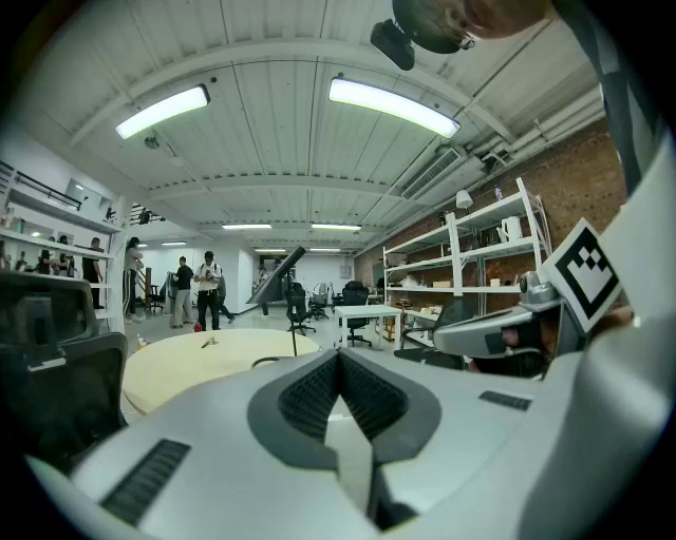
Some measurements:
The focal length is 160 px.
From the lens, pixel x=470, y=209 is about 2.12 m away.
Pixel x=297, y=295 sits 3.45 m from the camera.
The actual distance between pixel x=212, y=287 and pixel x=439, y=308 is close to 4.22 m.
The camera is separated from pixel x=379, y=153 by 2.01 m.
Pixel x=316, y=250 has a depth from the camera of 5.72 m.
